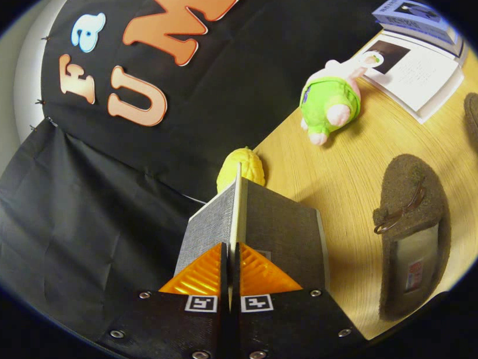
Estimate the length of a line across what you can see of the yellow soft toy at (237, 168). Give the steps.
True size ~ 12.6 cm
Opposite edges: (219, 172), (262, 165)
Size in pixels = sqrt((262 - 219)**2 + (172 - 165)**2) = 44 px
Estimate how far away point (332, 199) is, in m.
0.290
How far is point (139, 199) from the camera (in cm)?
97.4
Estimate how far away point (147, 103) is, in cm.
71.6
